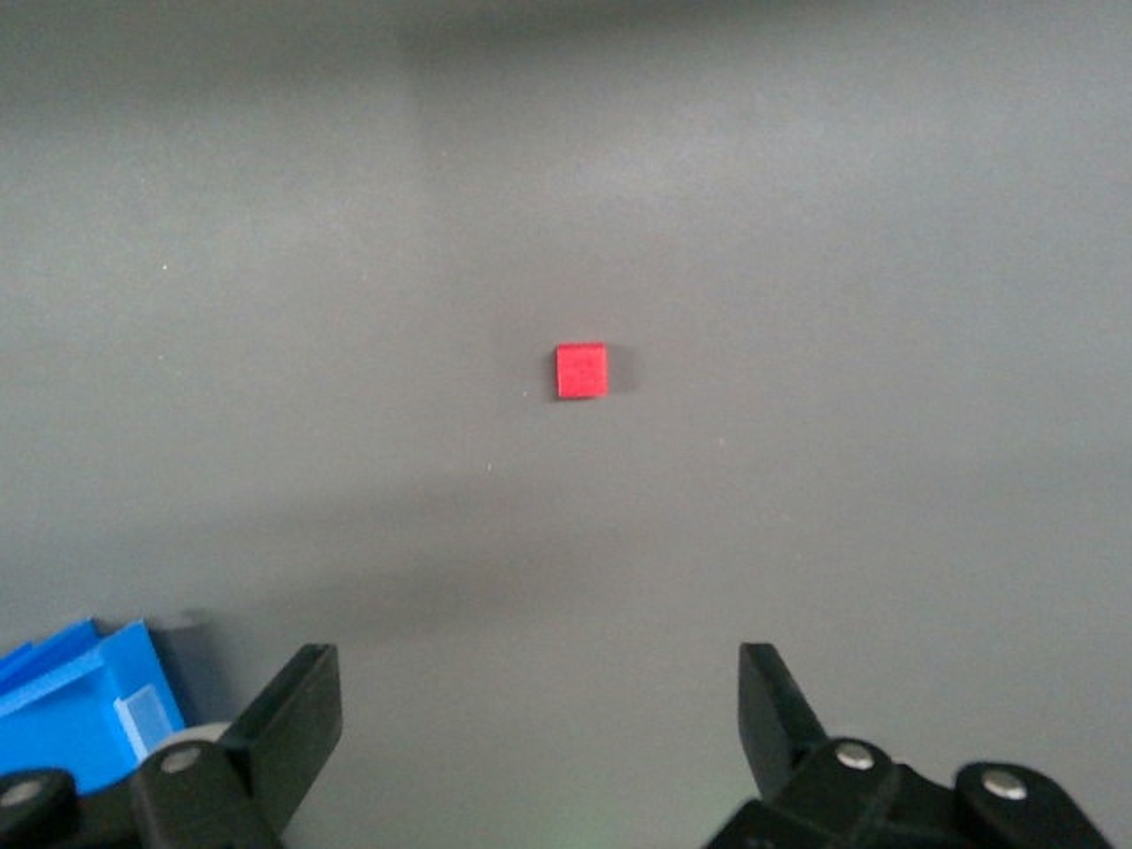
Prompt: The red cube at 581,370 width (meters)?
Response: About 0.040 m across.

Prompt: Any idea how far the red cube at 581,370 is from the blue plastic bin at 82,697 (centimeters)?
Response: About 50.6 cm, straight-line.

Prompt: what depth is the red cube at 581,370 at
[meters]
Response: I'd say 0.532 m.

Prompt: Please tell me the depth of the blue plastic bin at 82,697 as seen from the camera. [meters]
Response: Depth: 0.576 m.

